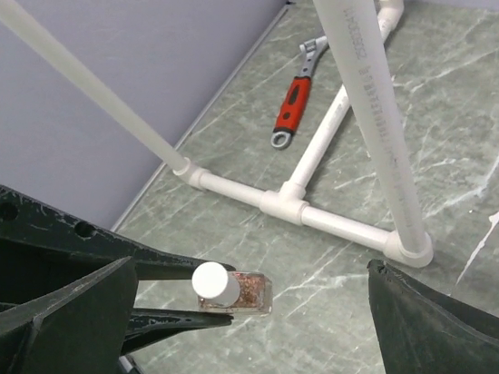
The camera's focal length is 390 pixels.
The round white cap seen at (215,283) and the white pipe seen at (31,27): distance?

about 15.2 inches

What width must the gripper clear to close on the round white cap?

about 0.6 inches

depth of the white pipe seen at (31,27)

about 15.8 inches

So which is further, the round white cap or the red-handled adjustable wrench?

the red-handled adjustable wrench

